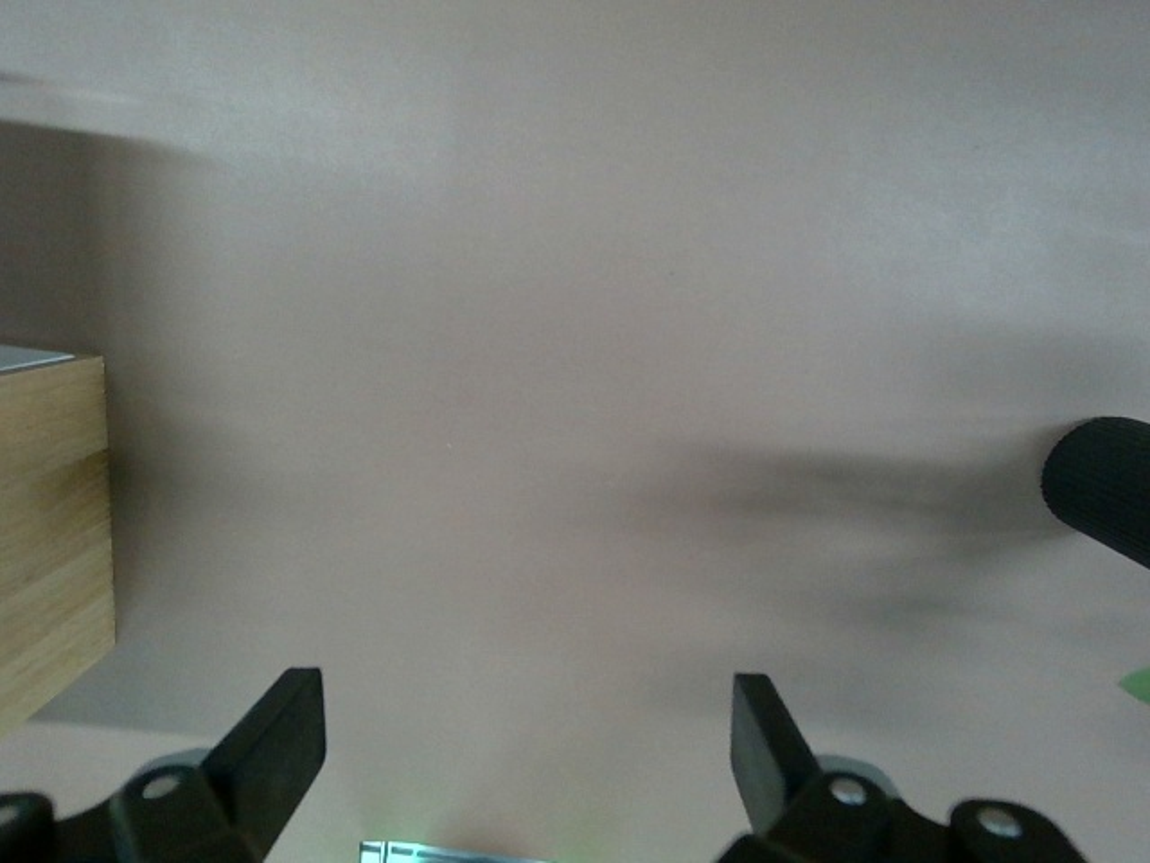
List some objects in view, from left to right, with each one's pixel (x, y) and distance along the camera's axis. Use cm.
wooden box: [56, 588], 52.0 cm
black cylinder: [1096, 479], 49.7 cm

